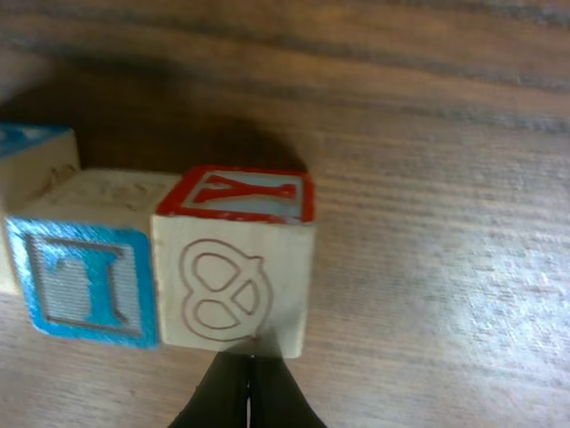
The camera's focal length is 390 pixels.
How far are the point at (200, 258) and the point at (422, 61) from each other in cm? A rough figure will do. Approx. 6 cm.
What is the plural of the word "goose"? Geese
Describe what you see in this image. A few pale toy blocks with red and blue markings sit close together on a brown wood-grain surface. The right side of the surface is empty and has a soft shine. A dark, pointed part of what looks like a gripper shows at the bottom edge.
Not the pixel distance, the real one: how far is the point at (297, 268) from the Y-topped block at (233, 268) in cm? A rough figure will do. Approx. 1 cm.
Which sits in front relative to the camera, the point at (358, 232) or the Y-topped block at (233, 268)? The Y-topped block at (233, 268).
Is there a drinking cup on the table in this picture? No, there isn't a drinking cup in view.
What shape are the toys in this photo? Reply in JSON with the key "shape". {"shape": "cube"}
